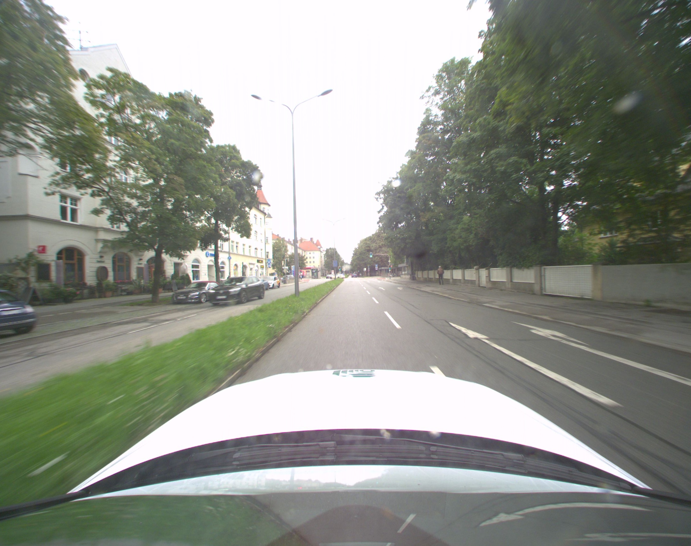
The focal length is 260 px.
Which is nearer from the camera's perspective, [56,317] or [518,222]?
[56,317]

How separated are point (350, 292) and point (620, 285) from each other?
15.0 m

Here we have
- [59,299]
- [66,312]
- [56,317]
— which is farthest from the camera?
[59,299]

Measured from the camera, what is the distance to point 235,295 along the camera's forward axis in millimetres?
14783

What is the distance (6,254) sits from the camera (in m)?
16.0

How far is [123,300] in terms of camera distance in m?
18.3

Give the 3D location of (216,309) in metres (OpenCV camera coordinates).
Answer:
(-6.59, 1.85, 12.73)

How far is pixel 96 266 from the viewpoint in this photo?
20.0 meters

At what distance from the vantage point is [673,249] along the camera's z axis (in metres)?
9.44

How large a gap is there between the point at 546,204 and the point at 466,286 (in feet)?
29.2

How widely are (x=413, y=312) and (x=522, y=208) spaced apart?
37.1 ft

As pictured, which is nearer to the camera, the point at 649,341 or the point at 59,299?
the point at 649,341

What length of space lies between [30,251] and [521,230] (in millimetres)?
29721

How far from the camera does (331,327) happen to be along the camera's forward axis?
728cm

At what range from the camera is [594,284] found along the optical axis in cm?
1091

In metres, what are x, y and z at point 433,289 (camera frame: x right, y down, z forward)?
(7.15, 1.53, 22.21)

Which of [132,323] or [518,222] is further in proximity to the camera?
[518,222]

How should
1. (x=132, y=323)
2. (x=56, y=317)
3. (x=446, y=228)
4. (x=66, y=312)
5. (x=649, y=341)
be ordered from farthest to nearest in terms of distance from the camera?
1. (x=446, y=228)
2. (x=66, y=312)
3. (x=56, y=317)
4. (x=132, y=323)
5. (x=649, y=341)

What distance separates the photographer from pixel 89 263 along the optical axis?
767 inches

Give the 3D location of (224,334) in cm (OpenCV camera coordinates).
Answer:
(-231, 114, 474)

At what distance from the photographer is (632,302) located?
948cm

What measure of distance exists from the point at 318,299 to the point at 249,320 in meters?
7.15

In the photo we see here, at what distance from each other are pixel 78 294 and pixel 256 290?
38.4 ft
